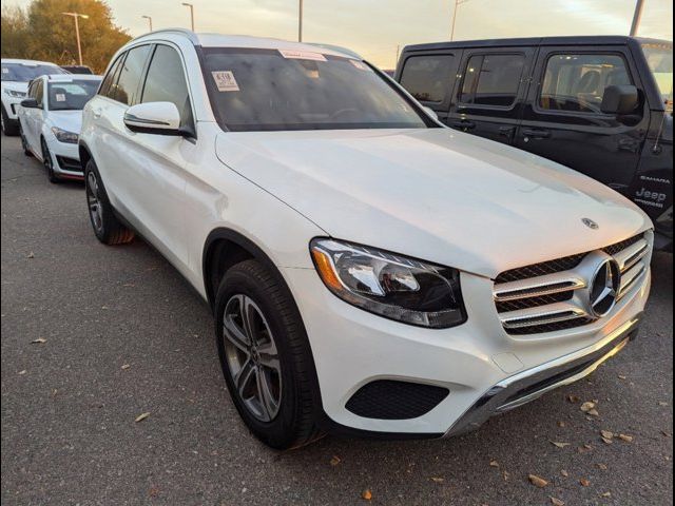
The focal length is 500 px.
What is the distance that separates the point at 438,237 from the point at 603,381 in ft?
5.95

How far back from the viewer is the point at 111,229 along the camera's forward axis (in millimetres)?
4383

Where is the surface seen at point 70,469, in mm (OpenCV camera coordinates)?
(-1090, 884, 2020)

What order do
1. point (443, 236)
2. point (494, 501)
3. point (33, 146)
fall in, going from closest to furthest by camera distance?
point (443, 236) < point (494, 501) < point (33, 146)

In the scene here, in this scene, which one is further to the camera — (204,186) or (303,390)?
(204,186)

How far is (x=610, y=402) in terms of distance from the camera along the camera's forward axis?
2605 millimetres

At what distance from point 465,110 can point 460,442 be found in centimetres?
390

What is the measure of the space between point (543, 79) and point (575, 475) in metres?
3.65

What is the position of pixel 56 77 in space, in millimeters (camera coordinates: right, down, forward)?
(-4517, -2822, 7961)

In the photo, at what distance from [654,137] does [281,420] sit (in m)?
3.63

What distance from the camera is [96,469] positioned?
202cm

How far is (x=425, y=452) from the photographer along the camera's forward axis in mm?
2203

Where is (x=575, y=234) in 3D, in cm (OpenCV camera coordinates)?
(87, -7, 181)

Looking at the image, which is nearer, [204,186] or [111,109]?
[204,186]

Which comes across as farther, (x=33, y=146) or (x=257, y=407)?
(x=33, y=146)

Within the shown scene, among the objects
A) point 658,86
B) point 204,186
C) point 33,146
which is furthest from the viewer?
point 33,146

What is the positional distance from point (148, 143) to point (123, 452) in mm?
1804

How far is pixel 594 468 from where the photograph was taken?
7.06 ft

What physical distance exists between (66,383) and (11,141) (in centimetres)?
1142

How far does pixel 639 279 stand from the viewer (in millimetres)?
2219

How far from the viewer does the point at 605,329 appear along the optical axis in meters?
1.91

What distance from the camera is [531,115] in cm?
464

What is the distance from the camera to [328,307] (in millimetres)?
1636
